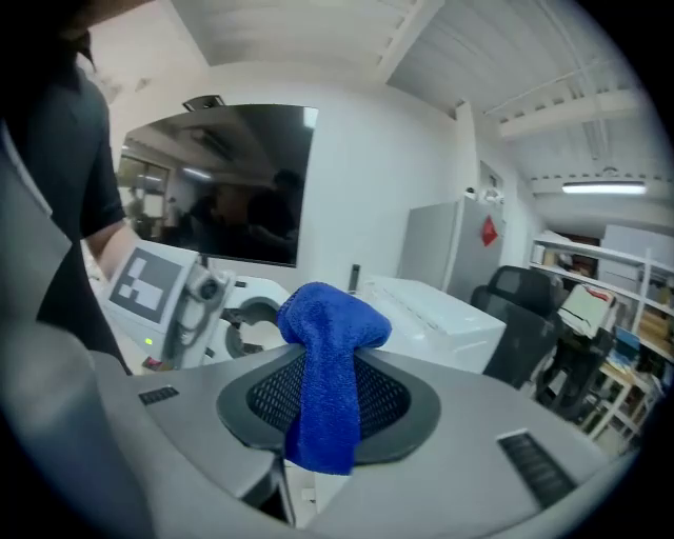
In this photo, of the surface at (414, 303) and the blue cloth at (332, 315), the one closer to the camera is the blue cloth at (332, 315).
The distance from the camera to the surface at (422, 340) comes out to 32.9 centimetres.
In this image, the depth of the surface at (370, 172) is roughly 111.4 centimetres.
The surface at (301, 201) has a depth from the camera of 60.4 centimetres.
